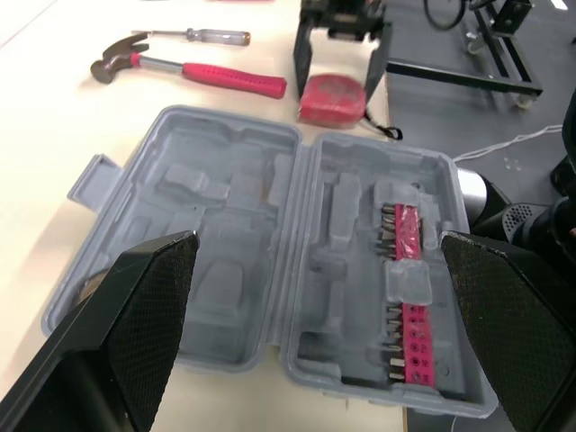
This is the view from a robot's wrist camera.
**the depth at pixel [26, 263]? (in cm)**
Estimated at 22.4 centimetres.

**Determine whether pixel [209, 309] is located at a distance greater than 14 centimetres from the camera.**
Yep

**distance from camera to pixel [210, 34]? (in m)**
Estimated at 0.391 metres.

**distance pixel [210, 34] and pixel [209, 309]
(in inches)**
I get 12.4 inches.

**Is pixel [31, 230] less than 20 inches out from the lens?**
Yep

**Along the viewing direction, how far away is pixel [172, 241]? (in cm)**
8.5 centimetres, roughly.

